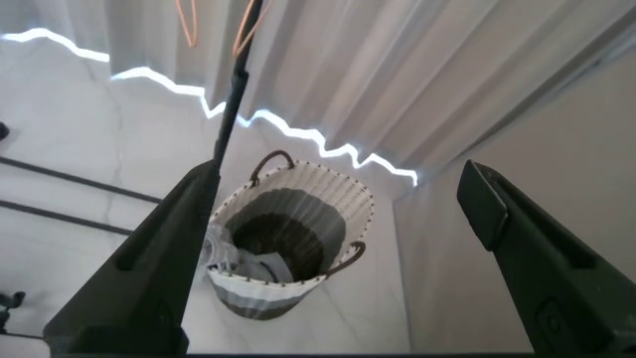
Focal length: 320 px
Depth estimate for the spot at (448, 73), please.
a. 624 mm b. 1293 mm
b.
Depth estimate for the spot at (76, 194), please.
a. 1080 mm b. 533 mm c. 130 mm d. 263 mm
a.
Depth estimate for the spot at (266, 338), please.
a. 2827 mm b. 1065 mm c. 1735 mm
b.
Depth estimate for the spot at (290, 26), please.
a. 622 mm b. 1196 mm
b.
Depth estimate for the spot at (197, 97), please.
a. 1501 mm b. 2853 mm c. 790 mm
a.
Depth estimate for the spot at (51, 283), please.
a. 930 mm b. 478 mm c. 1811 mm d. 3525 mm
a.
